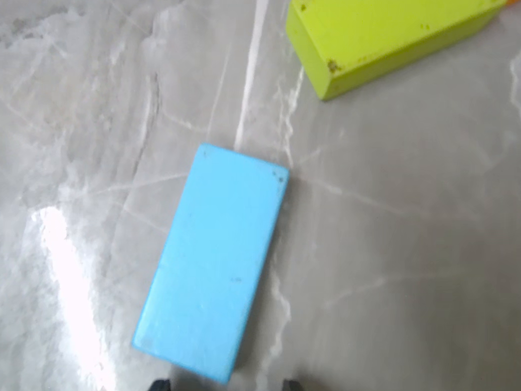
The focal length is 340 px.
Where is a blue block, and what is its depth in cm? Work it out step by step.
Location: (195, 312)
Edges: (165, 245), (259, 277)
Size in pixels = sqrt((259 - 165)^2 + (277 - 245)^2) = 99 px
Actual size: about 2.8 cm
Distance = focal length * actual size / size in pixels = 340 * 2.8 / 99 = 9.6 cm
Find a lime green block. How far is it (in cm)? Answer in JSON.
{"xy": [413, 2], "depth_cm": 10.6}
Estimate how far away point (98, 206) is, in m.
0.114
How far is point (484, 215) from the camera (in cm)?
10.6
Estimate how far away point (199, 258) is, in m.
0.095
